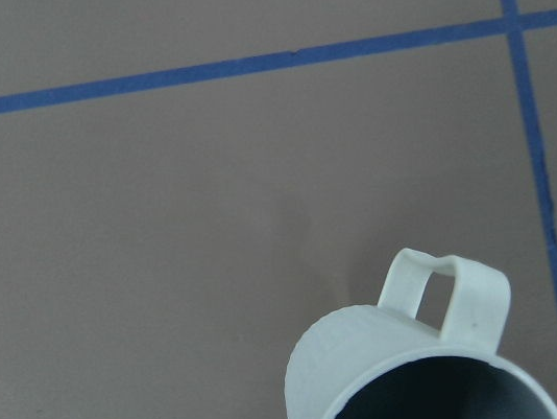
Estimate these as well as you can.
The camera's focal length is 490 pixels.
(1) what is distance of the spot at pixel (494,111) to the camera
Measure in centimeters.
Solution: That's 29.1 cm.
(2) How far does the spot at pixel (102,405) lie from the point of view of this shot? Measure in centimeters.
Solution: Estimated at 28.3 cm.
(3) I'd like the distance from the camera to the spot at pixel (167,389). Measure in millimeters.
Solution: I'd say 284 mm.
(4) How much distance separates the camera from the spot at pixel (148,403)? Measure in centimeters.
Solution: 28.4 cm from the camera.
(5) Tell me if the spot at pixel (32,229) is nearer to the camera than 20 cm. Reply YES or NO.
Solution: NO.
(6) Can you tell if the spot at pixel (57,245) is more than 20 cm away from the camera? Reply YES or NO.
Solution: YES.
